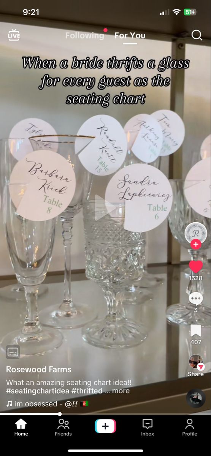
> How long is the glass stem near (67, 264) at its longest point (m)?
approximately 0.114 meters
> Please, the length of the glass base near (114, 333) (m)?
approximately 0.071 meters
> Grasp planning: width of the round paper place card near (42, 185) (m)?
approximately 0.072 meters
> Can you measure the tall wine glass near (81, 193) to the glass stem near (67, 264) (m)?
approximately 0.088 meters
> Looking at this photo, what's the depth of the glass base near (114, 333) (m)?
approximately 0.552 meters
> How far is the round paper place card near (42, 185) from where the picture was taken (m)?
approximately 0.506 meters
